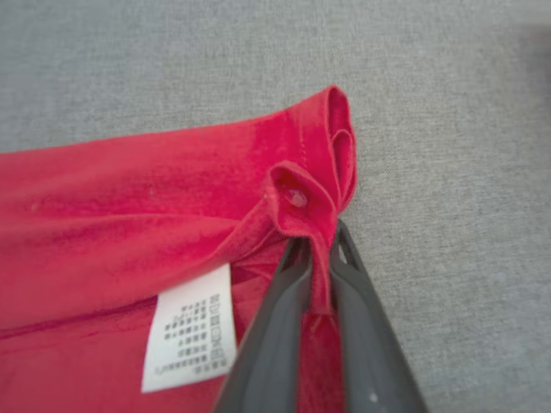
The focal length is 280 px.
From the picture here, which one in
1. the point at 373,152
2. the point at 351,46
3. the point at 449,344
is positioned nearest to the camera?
the point at 449,344

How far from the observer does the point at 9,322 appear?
0.367ft

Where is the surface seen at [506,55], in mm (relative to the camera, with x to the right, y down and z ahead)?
(122, -80, 134)

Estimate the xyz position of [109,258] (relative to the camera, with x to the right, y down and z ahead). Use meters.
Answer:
(-0.063, 0.020, 0.115)

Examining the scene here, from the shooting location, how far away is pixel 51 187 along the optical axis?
0.401 ft

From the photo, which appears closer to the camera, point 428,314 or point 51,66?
point 428,314

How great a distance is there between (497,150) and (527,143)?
0.016 m

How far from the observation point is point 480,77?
12.9cm

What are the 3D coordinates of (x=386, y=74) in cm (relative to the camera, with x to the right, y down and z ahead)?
(5.4, -6.4, 13.2)

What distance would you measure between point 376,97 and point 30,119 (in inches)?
6.31

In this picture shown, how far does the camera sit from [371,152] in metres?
0.119

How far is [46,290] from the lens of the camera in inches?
4.47

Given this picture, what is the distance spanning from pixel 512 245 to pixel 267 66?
13.5cm

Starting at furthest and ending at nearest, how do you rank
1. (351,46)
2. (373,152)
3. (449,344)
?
(351,46), (373,152), (449,344)

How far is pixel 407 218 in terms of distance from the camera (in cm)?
10.9

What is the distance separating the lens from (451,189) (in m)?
0.111

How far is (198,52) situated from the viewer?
145mm

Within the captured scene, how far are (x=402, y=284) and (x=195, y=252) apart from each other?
0.080m

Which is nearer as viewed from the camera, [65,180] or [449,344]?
[449,344]

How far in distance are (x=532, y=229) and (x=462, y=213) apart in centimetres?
3.1

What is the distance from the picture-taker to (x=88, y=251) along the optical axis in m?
0.116

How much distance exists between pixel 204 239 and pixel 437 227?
0.092m
